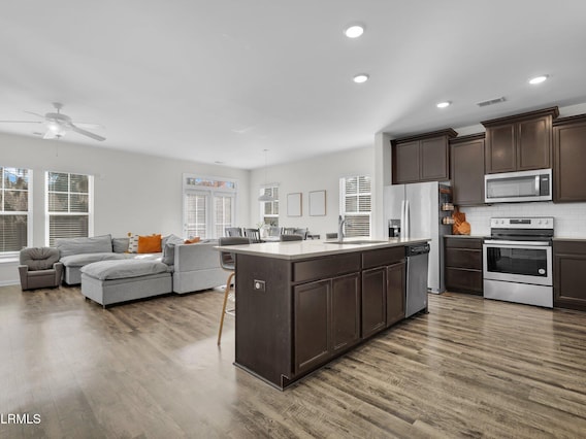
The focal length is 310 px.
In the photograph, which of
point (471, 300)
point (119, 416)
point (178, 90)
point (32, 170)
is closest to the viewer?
point (119, 416)

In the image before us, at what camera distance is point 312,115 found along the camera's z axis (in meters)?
4.75

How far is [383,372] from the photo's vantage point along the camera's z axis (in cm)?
235

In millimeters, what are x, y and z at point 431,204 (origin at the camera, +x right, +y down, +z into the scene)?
(2182, -235, 4891)

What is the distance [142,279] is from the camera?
4457 millimetres

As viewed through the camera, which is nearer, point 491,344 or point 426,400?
point 426,400

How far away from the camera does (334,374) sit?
232cm

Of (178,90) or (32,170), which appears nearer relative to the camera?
(178,90)

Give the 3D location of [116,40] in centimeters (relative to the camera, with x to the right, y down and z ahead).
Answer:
(-156, -157, 269)

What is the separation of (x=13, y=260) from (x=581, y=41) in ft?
28.0

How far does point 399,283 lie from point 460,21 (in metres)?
2.46

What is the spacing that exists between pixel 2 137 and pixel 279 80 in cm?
549

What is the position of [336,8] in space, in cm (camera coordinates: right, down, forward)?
(33, -159, 233)

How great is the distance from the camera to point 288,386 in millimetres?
2142

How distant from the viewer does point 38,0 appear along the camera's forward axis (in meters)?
2.21

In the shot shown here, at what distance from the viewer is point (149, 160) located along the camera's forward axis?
742 cm

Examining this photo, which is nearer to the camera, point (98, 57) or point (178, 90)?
point (98, 57)

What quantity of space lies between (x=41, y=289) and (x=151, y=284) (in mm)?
2437

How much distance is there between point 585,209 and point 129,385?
573 centimetres

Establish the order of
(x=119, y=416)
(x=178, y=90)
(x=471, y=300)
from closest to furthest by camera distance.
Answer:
(x=119, y=416) → (x=178, y=90) → (x=471, y=300)

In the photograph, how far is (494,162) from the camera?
184 inches

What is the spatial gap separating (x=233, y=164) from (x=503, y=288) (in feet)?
22.5

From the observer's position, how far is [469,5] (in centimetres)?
229
